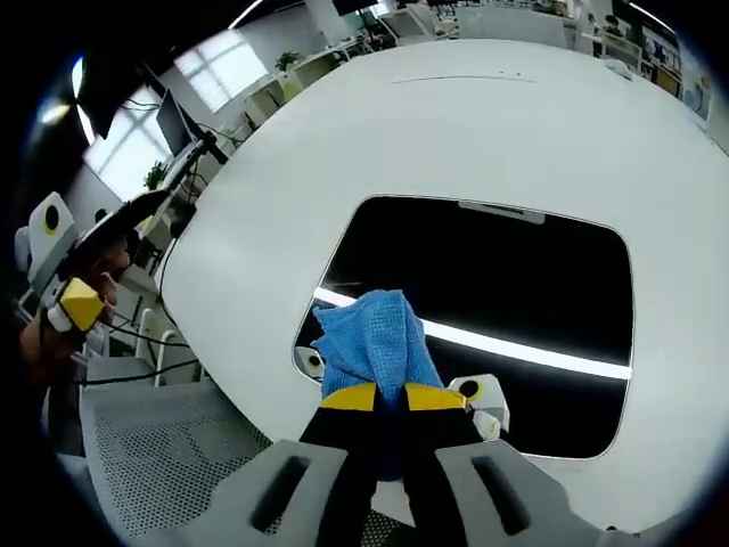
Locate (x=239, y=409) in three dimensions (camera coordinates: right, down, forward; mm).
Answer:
(-123, 117, 162)

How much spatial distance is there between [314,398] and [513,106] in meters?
0.39

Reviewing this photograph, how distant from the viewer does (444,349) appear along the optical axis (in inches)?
5.17

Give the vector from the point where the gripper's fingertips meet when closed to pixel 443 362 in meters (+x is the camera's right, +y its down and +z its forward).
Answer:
(0.026, -0.006, 0.001)

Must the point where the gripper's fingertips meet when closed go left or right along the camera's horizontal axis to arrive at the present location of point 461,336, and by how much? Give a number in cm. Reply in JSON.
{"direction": "right", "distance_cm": 3.7}

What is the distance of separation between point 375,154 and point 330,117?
0.21 metres

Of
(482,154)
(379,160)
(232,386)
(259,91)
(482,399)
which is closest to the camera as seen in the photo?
(482,399)

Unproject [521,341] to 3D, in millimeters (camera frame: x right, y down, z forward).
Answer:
(82, 36, 116)

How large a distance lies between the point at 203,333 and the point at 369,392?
0.24m

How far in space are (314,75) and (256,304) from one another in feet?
13.94

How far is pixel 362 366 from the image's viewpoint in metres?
0.11

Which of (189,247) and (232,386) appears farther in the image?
(189,247)

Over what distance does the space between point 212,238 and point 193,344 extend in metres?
0.18

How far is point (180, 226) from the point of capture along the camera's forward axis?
43.6 cm

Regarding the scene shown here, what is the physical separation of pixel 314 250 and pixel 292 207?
0.09m

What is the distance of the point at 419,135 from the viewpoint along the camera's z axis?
9.59 inches

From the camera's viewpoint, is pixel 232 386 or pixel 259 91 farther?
pixel 259 91

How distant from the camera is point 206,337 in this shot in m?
0.22

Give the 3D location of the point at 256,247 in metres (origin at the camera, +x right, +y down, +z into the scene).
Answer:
(-0.140, -0.034, 0.250)

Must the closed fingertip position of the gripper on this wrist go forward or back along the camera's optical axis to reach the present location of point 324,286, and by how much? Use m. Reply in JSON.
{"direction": "forward", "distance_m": 0.056}

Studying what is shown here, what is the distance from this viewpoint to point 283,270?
21.5 centimetres

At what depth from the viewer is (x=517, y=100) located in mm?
227

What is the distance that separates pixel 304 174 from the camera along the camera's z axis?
0.29m

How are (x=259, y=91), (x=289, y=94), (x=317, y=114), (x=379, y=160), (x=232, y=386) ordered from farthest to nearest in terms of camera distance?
(x=259, y=91) > (x=289, y=94) > (x=317, y=114) > (x=379, y=160) > (x=232, y=386)

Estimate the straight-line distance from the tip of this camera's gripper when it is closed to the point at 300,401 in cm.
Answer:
7.8

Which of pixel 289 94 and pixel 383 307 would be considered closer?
pixel 383 307

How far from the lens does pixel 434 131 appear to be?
0.782ft
